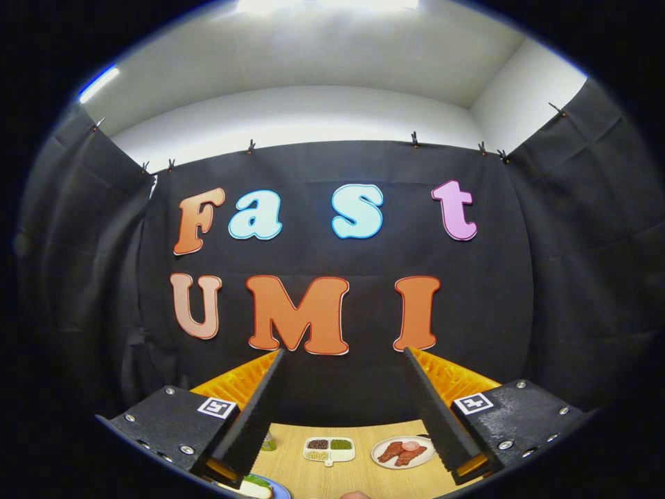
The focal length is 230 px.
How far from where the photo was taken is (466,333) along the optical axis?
629 millimetres

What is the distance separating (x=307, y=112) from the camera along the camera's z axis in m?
1.79

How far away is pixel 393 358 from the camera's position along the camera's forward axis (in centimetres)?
62.8

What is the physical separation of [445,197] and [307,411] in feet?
3.40

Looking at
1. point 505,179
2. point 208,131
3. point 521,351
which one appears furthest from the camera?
point 208,131

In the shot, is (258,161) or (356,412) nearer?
(356,412)

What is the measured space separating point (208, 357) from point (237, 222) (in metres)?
0.63

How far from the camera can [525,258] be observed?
666mm

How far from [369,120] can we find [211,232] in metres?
1.81

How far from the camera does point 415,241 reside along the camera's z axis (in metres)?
0.72

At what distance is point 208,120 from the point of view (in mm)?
1720

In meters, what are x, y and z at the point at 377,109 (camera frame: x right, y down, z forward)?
(0.422, -1.634, 1.849)

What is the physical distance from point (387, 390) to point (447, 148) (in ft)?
3.77

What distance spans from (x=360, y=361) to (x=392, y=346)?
0.12 meters

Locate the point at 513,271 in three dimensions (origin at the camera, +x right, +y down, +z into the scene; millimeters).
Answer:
(689, 88, 663)

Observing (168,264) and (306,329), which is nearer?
(306,329)

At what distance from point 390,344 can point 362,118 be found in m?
2.11

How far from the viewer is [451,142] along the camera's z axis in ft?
5.79

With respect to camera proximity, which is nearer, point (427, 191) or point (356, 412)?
point (356, 412)

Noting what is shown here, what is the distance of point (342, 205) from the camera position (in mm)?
774

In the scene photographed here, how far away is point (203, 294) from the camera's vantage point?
763 mm

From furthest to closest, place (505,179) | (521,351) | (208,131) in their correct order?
(208,131), (505,179), (521,351)

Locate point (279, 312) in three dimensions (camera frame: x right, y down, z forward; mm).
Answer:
(-174, 231, 699)
